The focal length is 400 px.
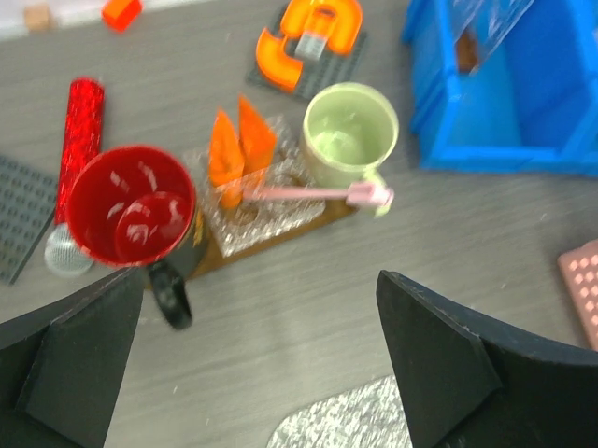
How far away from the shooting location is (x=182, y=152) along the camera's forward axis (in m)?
0.48

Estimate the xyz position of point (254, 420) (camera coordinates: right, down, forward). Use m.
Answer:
(-0.045, 0.198, 0.402)

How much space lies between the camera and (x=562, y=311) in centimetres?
46.8

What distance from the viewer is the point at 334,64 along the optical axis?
52.2 cm

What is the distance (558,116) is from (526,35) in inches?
5.05

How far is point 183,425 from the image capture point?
1.290 feet

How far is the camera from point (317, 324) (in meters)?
0.44

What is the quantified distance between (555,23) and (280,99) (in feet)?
1.04

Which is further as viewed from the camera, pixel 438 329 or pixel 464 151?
pixel 464 151

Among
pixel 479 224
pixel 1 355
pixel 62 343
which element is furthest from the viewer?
pixel 479 224

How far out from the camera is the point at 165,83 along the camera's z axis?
50.3cm

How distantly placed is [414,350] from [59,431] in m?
0.09

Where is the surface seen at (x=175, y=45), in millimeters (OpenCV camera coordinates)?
(-164, -237, 520)

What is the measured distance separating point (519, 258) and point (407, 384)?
1.390ft

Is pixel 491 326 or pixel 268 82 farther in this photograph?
pixel 268 82

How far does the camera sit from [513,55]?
21.30 inches

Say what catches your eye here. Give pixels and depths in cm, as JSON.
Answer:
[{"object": "tray", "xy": [265, 224], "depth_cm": 35.9}, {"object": "green mug", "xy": [350, 134], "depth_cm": 45.2}]

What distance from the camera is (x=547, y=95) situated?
0.48 meters
